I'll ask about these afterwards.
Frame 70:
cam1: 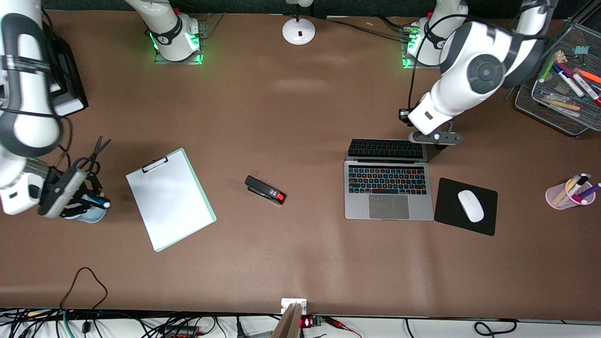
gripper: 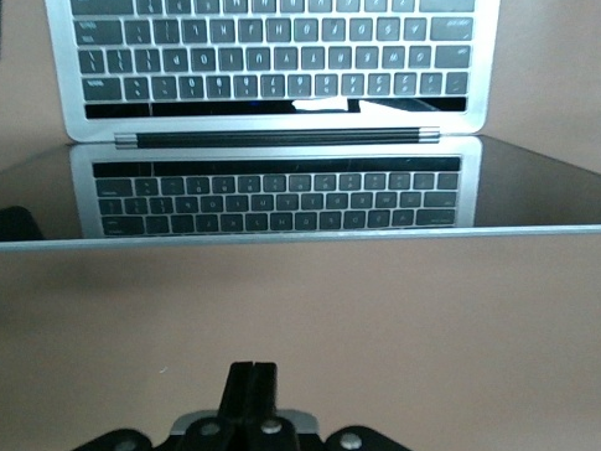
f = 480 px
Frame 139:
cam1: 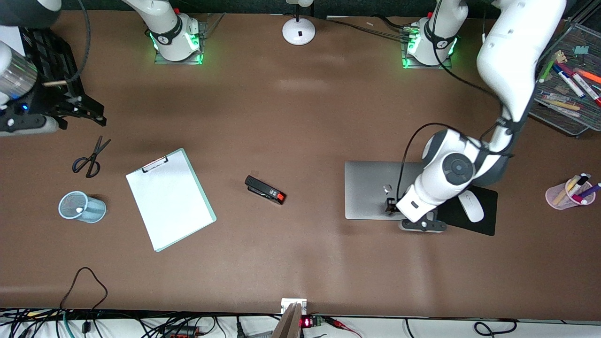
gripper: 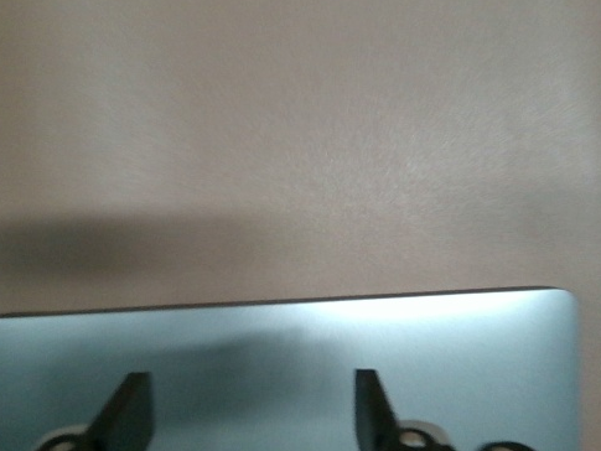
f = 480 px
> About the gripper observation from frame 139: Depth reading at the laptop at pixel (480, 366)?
25.2 centimeters
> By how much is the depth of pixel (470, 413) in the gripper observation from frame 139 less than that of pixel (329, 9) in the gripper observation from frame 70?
6.5 centimeters
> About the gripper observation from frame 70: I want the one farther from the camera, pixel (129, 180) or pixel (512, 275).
pixel (512, 275)
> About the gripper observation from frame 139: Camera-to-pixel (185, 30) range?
23.2 centimeters
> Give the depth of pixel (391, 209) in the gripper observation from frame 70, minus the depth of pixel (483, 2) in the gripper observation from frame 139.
-5.7 centimeters
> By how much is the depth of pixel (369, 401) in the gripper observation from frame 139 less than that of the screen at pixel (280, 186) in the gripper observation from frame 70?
9.1 centimeters
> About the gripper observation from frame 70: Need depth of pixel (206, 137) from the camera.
34.1 centimeters
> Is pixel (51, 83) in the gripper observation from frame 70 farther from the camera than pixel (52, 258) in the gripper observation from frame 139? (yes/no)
yes
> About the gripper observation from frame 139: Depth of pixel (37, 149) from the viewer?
22.8 centimeters
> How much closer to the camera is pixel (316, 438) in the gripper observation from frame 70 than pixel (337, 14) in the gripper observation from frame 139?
11.6 centimeters
